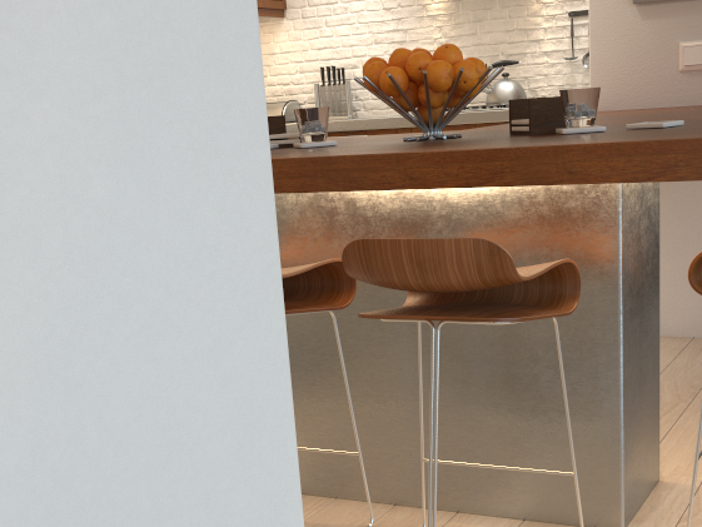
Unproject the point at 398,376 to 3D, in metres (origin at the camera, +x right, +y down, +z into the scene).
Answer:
(0.12, 0.28, 2.72)

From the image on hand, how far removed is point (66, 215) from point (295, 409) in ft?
7.44

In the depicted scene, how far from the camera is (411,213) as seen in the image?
8.66 ft

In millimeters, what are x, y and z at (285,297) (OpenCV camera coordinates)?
(-154, 82, 2599)

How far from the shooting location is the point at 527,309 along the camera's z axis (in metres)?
2.22

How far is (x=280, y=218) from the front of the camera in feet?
9.23

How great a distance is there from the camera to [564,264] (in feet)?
7.46

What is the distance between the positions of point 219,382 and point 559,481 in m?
1.91

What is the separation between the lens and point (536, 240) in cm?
250

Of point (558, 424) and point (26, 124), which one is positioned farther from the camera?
point (558, 424)

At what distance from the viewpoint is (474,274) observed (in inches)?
79.9

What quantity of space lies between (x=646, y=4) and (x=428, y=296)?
2.38 m

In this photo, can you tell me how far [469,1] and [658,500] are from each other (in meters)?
5.38

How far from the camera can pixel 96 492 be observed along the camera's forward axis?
677 mm

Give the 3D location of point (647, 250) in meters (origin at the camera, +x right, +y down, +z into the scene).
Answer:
(0.71, -0.03, 2.63)

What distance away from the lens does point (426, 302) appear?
2.44 metres

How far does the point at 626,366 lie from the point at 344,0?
5.91m

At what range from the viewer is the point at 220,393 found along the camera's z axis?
2.61 ft

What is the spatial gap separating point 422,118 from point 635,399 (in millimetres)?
854

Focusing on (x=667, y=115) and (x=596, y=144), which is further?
(x=667, y=115)

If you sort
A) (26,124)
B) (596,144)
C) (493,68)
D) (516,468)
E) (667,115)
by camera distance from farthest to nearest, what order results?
(493,68) > (667,115) > (516,468) > (596,144) > (26,124)

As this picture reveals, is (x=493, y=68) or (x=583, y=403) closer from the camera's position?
(x=583, y=403)

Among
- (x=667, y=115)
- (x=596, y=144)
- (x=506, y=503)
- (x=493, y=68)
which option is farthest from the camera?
(x=493, y=68)
